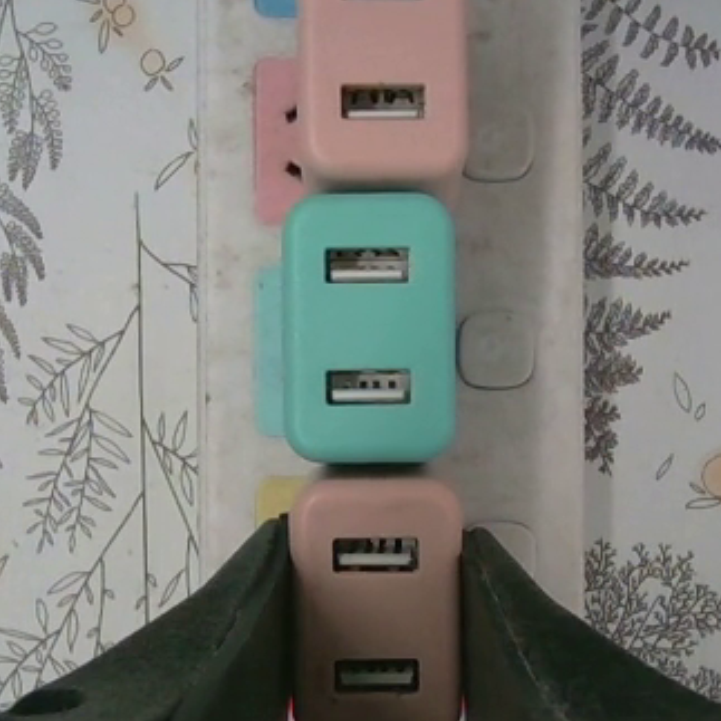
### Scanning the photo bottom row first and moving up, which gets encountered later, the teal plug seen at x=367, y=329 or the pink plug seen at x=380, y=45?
the pink plug

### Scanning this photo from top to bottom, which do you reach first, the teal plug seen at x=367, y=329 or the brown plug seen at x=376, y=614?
the teal plug

